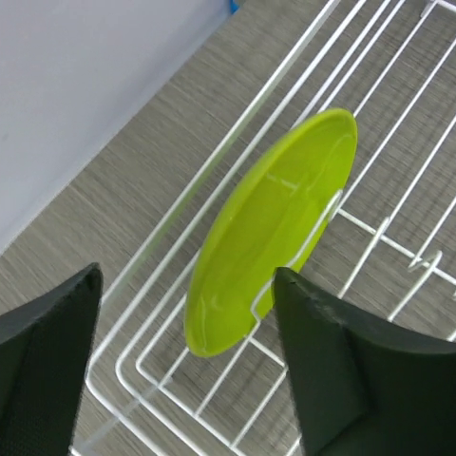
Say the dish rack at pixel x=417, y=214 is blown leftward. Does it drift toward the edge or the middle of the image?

The middle.

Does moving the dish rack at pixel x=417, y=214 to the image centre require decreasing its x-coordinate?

Yes.

